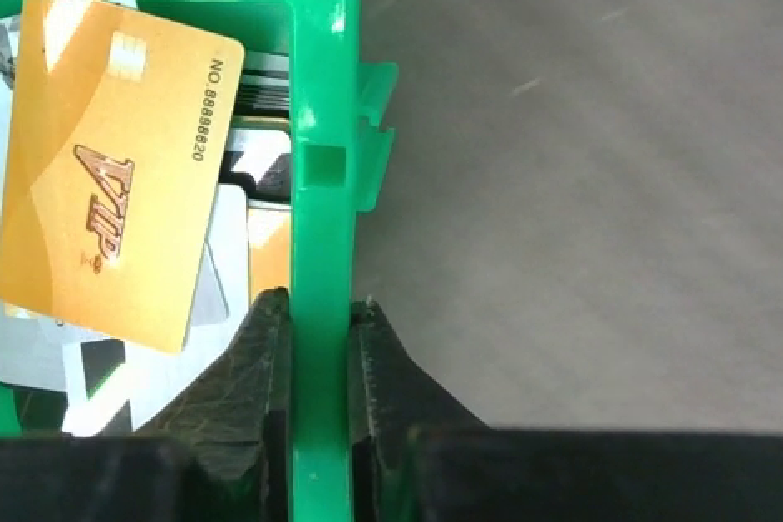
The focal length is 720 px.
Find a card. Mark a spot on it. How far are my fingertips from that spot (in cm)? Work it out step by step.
Where the fingertips would meet: pixel (326, 312), depth ≈ 14.9 cm
Card: pixel (127, 75), depth ≈ 16.4 cm
Forward = object depth - fingertip depth = 16.4 - 14.9 = 1.5 cm
Right of the fingertips ≈ -4.6 cm
Down from the fingertips ≈ -5.2 cm
Distance = √(forward² + right² + down²) = √(1.5² + (-4.6)² + (-5.2)²) = 7.1 cm
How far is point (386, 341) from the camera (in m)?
0.114
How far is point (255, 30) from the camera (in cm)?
17.3
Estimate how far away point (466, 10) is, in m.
0.184
